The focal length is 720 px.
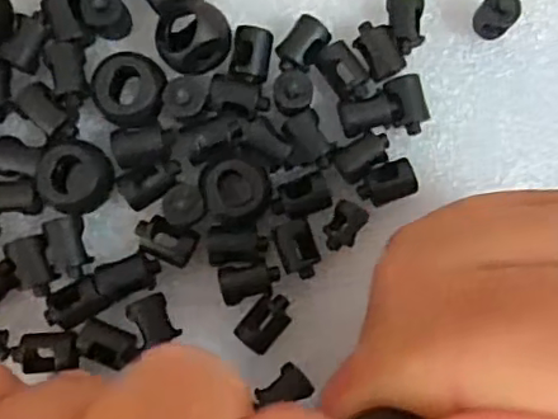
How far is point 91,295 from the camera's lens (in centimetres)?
17.7

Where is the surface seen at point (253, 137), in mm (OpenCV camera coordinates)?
(-6, -18, 180)

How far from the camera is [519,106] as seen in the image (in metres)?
0.190

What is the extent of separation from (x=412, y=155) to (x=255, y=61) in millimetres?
47

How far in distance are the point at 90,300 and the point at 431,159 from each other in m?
0.093

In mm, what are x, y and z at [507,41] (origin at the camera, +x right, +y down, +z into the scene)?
(62, -45, 189)

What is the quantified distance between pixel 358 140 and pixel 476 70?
3.9 centimetres

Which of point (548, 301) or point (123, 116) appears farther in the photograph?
point (123, 116)

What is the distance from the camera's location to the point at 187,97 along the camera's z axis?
0.175 meters

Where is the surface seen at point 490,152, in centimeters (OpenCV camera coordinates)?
(5.7, -1.5, 18.9)

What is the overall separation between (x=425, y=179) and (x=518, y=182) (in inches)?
0.99

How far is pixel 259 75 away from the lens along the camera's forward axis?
0.599ft

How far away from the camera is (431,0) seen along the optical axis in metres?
0.190

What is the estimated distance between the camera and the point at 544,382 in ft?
0.301

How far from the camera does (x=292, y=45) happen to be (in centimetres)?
18.3

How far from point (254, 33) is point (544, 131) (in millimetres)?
81

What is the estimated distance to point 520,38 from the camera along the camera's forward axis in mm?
190

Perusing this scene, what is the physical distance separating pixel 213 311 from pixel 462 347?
0.101 meters

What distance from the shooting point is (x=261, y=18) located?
0.621 ft
